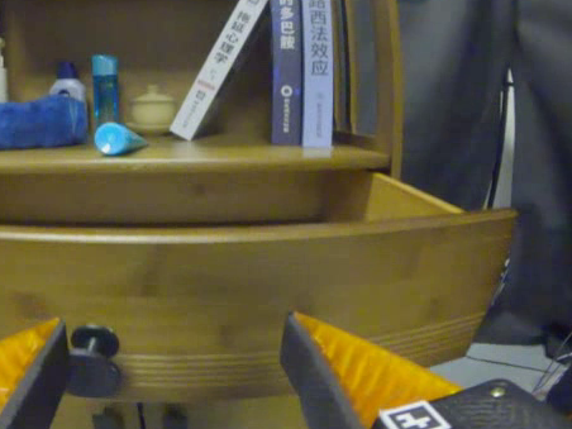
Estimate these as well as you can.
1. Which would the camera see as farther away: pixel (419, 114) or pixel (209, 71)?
pixel (419, 114)
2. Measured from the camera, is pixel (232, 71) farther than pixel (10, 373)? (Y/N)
Y
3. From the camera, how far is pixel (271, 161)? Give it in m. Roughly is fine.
0.38
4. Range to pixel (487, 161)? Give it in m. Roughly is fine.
1.05
